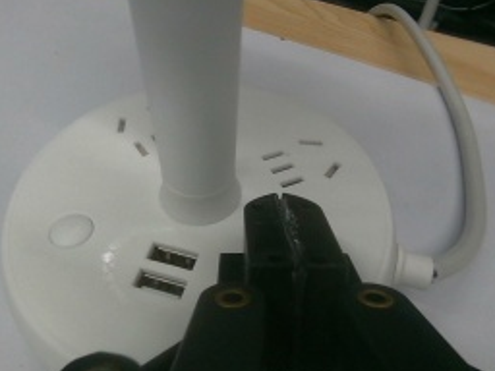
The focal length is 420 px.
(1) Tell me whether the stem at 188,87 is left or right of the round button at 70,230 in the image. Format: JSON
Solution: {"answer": "right"}
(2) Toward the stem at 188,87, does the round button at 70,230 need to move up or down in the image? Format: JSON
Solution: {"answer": "up"}
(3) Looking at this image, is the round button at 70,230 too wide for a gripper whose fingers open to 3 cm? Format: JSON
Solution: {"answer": false}
